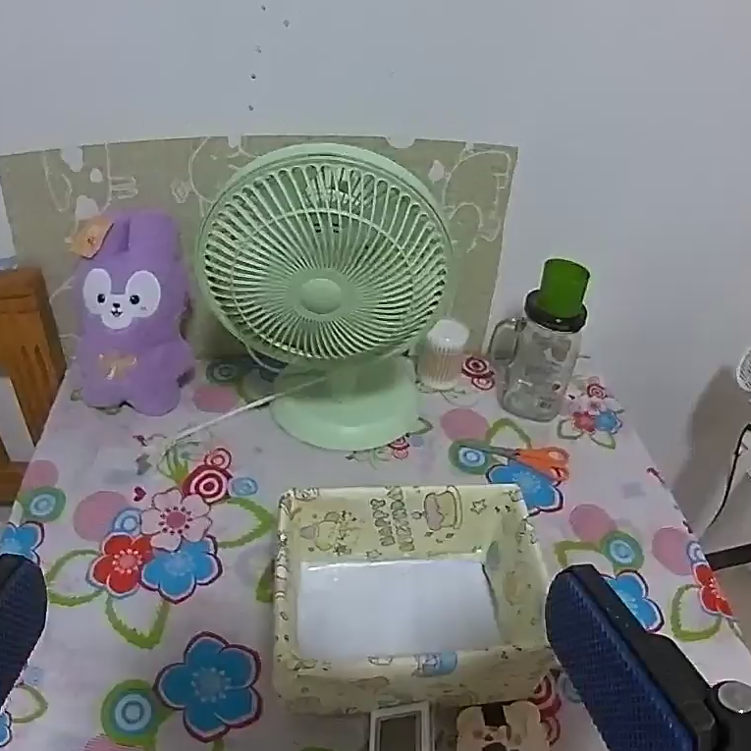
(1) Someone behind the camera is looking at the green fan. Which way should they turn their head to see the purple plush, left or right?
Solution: left
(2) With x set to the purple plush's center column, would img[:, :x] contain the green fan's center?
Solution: no
